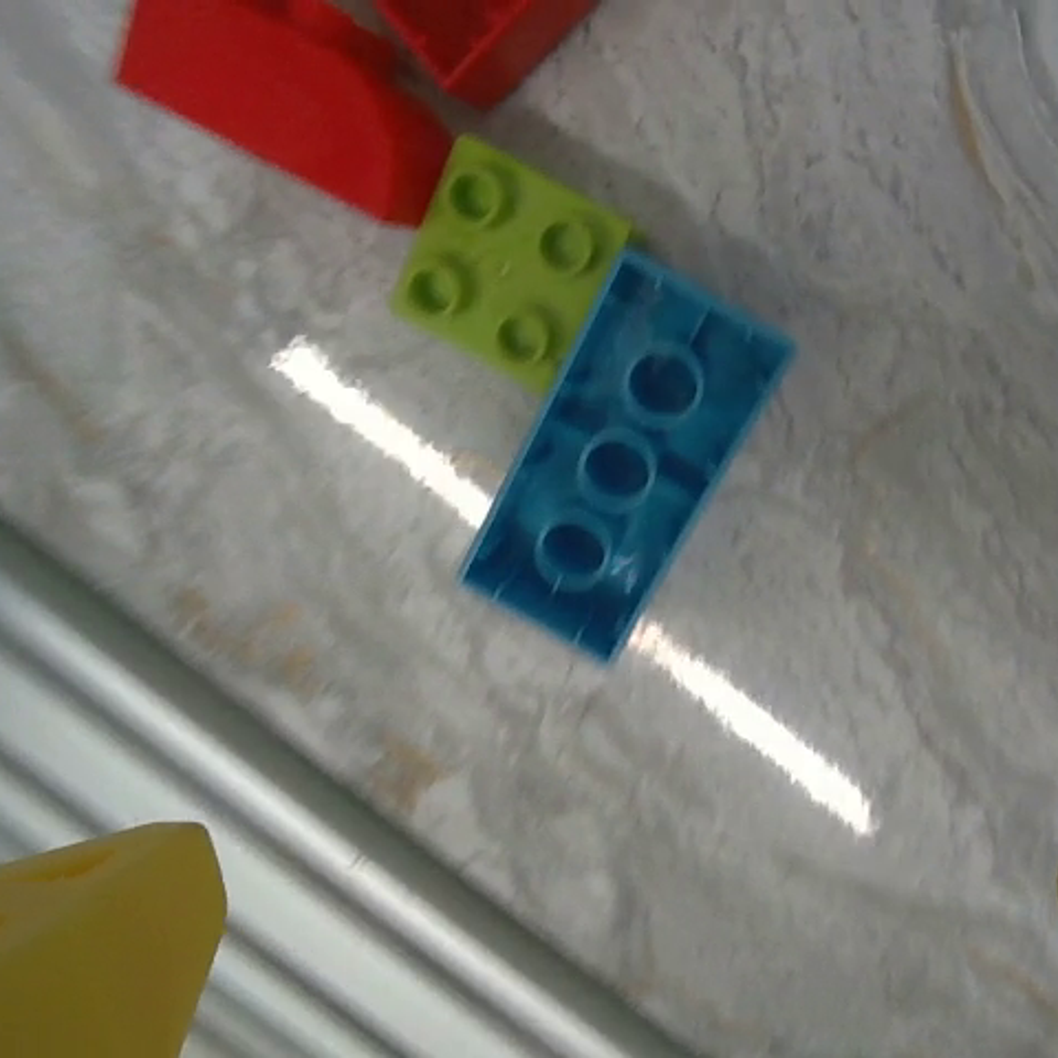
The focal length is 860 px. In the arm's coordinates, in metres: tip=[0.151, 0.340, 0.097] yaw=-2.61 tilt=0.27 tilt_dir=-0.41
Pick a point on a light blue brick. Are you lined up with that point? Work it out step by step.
Light blue brick: pixel (624, 486)
Spot straight below the gripper: (703, 618)
Gap right in the picture ≈ -0.011 m
Gap up in the picture ≈ 0.031 m
Picture right, in the arm's axes = (cos(yaw), sin(yaw)) = (cos(-2.61), sin(-2.61)) = (-0.862, -0.507)
Picture up, in the arm's axes = (-sin(yaw), cos(yaw)) = (0.507, -0.862)
Move = gap right × picture right + gap up × picture up = -0.011 × (-0.862, -0.507) + 0.031 × (0.507, -0.862) = (0.025, -0.021) m
Goal = tip + move = (0.151, 0.340) + (0.025, -0.021) = (0.176, 0.319) m
Length of the move = √(0.025² + (-0.021)²) = 0.033 m
Lined up (within 0.02 m)? 0.033 ≥ 0.02, so no
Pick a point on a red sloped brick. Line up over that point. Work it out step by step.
Red sloped brick: pixel (276, 89)
Spot straight below the gripper: (703, 618)
Gap right in the picture ≈ -0.060 m
Gap up in the picture ≈ 0.092 m
Picture right, in the arm's axes = (cos(yaw), sin(yaw)) = (cos(-2.61), sin(-2.61)) = (-0.862, -0.507)
Picture up, in the arm's axes = (-sin(yaw), cos(yaw)) = (0.507, -0.862)
Move = gap right × picture right + gap up × picture up = -0.060 × (-0.862, -0.507) + 0.092 × (0.507, -0.862) = (0.098, -0.049) m
Goal = tip + move = (0.151, 0.340) + (0.098, -0.049) = (0.249, 0.291) m
Length of the move = √(0.098² + (-0.049)²) = 0.110 m
Lined up already (within 0.02 m)? 0.110 ≥ 0.02, so no
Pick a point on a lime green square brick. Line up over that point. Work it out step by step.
Lime green square brick: pixel (508, 265)
Spot straight below the gripper: (703, 618)
Gap right in the picture ≈ -0.029 m
Gap up in the picture ≈ 0.067 m
Picture right, in the arm's axes = (cos(yaw), sin(yaw)) = (cos(-2.61), sin(-2.61)) = (-0.862, -0.507)
Picture up, in the arm's axes = (-sin(yaw), cos(yaw)) = (0.507, -0.862)
Move = gap right × picture right + gap up × picture up = -0.029 × (-0.862, -0.507) + 0.067 × (0.507, -0.862) = (0.059, -0.043) m
Goal = tip + move = (0.151, 0.340) + (0.059, -0.043) = (0.210, 0.297) m
Length of the move = √(0.059² + (-0.043)²) = 0.073 m
Lined up already (within 0.02 m)? 0.073 ≥ 0.02, so no
